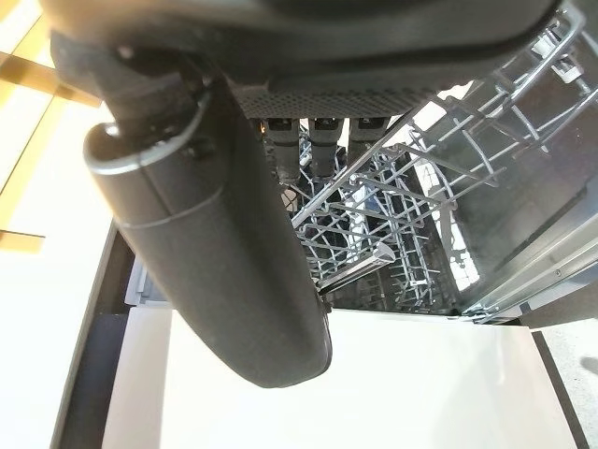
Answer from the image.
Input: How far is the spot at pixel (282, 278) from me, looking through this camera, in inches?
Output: roughly 2.8 in
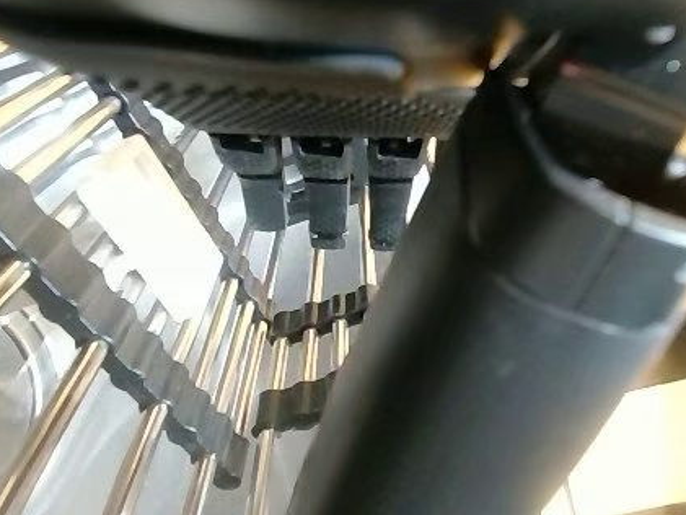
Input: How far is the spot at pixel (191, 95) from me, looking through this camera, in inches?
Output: roughly 2.6 in
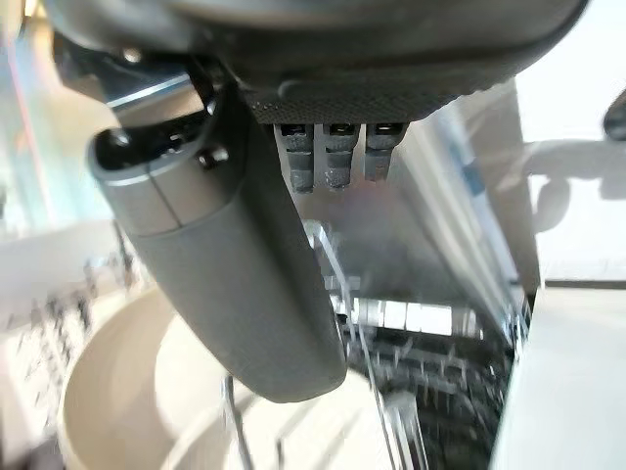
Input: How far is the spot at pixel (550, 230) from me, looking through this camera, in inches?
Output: roughly 25.8 in
